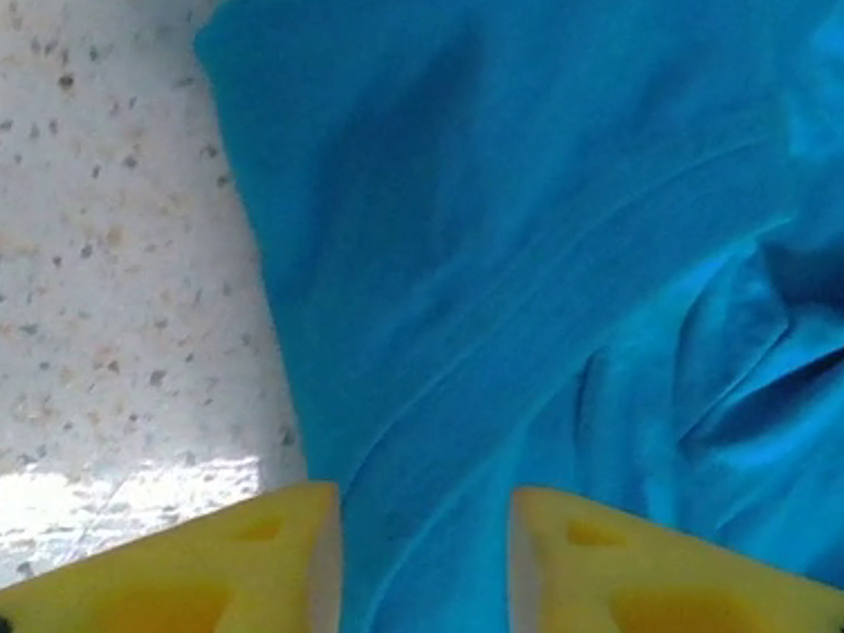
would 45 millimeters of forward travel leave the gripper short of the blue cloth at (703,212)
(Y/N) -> Y
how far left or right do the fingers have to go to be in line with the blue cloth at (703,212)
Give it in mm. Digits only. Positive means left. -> -50
